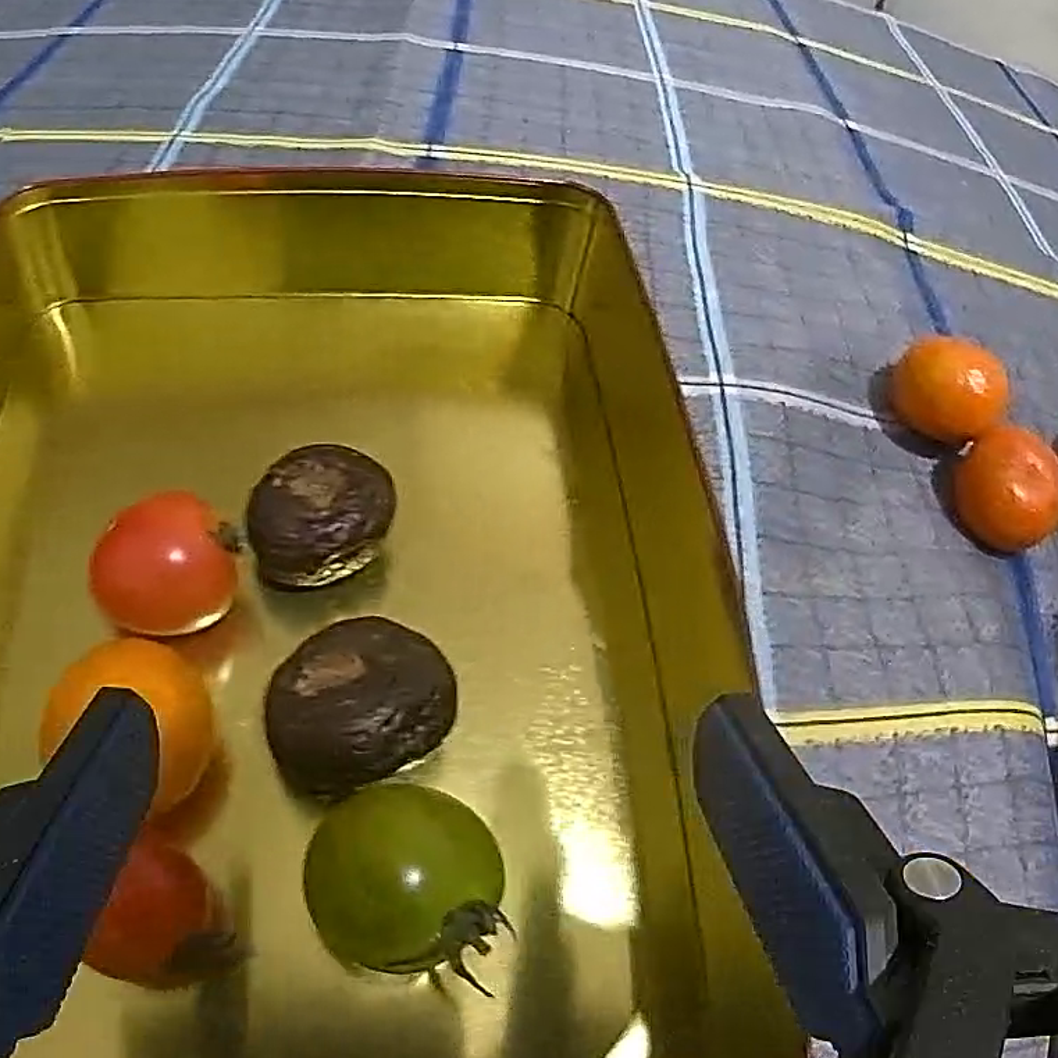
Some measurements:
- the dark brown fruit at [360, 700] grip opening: 0.038 metres
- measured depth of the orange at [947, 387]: 0.225 metres
